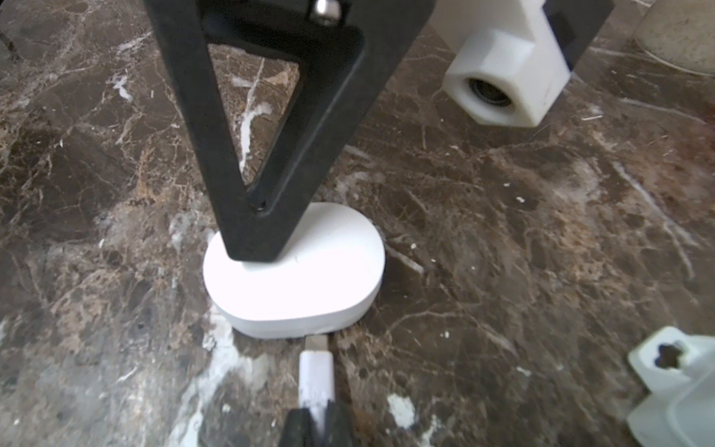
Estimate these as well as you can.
How far are point [91, 66] and point [74, 287] from each other, in centimeters? Roughly is fine. Reply in plain English.
Answer:
I'd say 16 cm.
How far back from the lens is point [55, 89], in centimeters? Roughly is fine. Reply in plain English.
Answer:
Estimated at 18 cm.
How far into the scene is point [74, 287], counting from the camera, in centimeters? Roughly is fine. Reply in plain English.
Answer:
Estimated at 12 cm.
How far does the camera sit from point [570, 305], in centimeters? Roughly is fine. Reply in plain English.
Answer:
It's about 13 cm away.
is point [91, 66] further away than 40 cm from cam
Answer:
no
